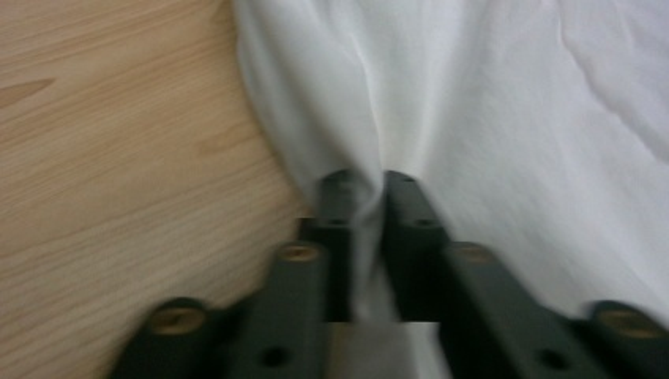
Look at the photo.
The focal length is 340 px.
[request] Camera-to-pixel (82, 348) range?
[reply] 0.098 m
[request] Measure pixel (82, 348) to pixel (545, 218), straight line.
[reply] 0.149 m
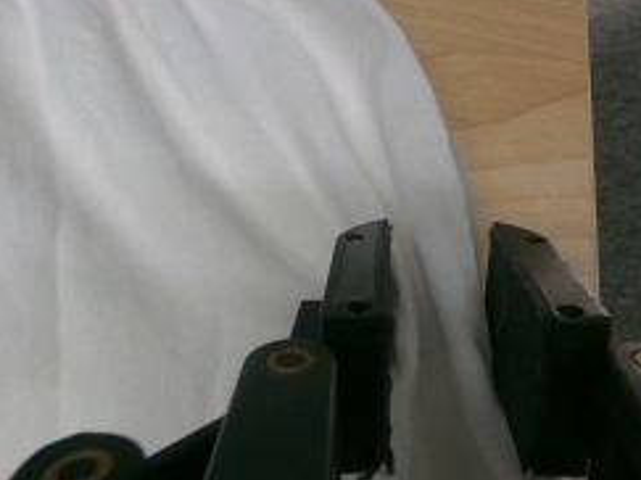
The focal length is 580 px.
[request] Camera-to-pixel (291, 267) range?
[reply] 0.106 m
[request] Measure pixel (470, 114) to pixel (138, 307), straight line.
[reply] 0.086 m
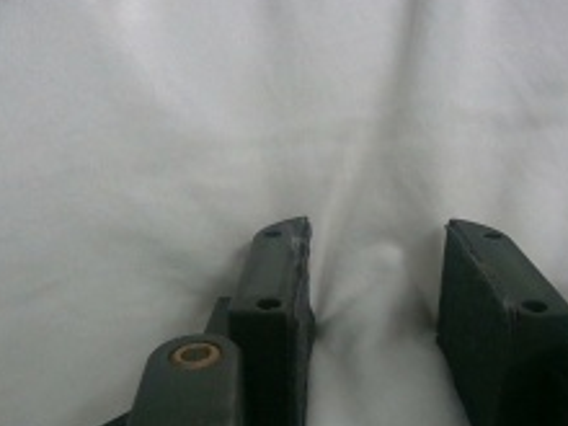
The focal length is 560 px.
[request] Camera-to-pixel (63, 414) range?
[reply] 0.112 m
[request] Measure pixel (171, 213) to pixel (210, 3), straight line.
[reply] 0.075 m
